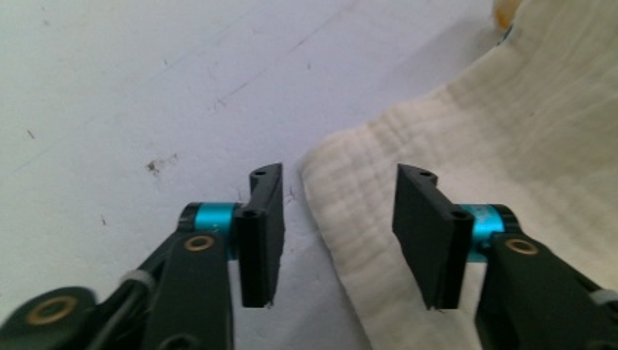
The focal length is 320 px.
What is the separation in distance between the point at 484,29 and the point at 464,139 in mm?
93

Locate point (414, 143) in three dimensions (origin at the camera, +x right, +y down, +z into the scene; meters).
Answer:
(0.042, -0.013, 0.127)

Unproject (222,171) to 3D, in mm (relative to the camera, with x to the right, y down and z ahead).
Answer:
(-37, -2, 133)

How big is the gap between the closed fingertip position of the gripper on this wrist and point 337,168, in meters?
0.02

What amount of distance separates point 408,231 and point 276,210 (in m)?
0.04

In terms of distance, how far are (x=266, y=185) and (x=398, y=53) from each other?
121 millimetres

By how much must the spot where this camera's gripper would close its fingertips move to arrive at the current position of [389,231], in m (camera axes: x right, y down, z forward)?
(0.022, 0.015, 0.011)

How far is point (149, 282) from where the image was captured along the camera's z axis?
63 mm

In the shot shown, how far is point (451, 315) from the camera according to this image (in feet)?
0.30

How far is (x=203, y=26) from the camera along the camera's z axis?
0.562 feet

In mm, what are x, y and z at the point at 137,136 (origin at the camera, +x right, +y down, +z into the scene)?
(-76, -17, 139)

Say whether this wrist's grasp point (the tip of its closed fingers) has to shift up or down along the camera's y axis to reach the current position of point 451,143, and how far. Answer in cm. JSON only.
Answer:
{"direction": "up", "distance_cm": 2.0}

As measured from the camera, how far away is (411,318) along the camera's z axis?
0.361ft

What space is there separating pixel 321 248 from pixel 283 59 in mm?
99

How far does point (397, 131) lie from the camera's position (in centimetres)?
13.9

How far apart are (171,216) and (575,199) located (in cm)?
14.7

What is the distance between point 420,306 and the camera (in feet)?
0.36

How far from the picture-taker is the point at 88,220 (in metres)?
0.12

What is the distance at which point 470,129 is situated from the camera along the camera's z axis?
0.432ft

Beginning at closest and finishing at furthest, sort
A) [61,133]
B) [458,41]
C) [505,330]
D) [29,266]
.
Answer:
[505,330] → [29,266] → [61,133] → [458,41]

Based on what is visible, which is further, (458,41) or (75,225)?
(458,41)

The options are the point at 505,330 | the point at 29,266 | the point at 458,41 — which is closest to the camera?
the point at 505,330

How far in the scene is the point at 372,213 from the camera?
5.01 inches

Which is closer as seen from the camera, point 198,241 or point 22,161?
point 198,241

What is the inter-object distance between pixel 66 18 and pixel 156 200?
12.7 cm

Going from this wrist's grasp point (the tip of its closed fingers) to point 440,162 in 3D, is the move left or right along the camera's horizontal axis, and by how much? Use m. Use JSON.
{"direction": "right", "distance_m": 0.042}

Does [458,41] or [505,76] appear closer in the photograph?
[505,76]
